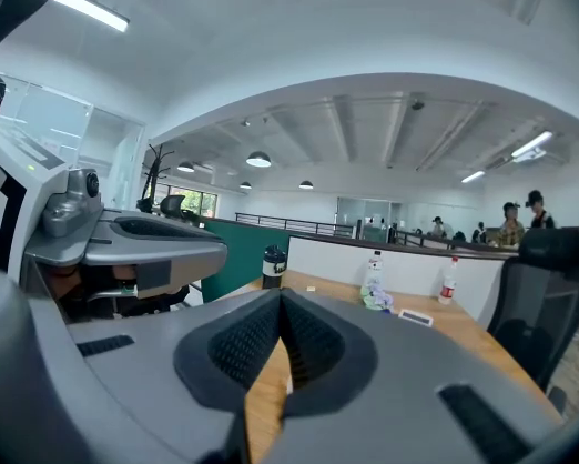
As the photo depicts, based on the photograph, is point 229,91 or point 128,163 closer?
point 229,91

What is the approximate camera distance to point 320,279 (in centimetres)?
91.3

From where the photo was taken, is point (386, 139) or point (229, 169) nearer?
point (386, 139)

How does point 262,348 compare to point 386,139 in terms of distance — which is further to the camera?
point 386,139

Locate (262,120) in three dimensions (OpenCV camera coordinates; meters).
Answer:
(-0.564, -2.361, 3.045)

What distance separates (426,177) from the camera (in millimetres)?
4255

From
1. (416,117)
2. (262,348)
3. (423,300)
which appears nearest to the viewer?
(262,348)

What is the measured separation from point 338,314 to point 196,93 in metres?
2.530

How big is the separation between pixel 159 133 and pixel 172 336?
2995mm

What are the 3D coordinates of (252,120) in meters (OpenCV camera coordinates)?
(-0.780, -2.361, 3.022)

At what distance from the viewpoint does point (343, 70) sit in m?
0.841

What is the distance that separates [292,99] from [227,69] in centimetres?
99.8

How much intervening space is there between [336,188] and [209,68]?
4.637m

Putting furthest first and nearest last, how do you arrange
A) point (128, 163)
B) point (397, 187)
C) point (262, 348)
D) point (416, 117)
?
point (397, 187) > point (416, 117) > point (128, 163) > point (262, 348)

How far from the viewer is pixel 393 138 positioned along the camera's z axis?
3352 millimetres

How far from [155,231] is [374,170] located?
19.241 ft

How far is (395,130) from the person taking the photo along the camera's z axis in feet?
9.979

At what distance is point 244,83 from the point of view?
1.185 m

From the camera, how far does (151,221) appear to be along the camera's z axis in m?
0.122

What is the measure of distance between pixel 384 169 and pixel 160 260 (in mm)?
5943

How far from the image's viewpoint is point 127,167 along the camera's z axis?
6.472 feet

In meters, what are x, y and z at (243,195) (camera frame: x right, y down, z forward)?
(-1.637, -1.266, 5.692)

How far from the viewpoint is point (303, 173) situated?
5.422m
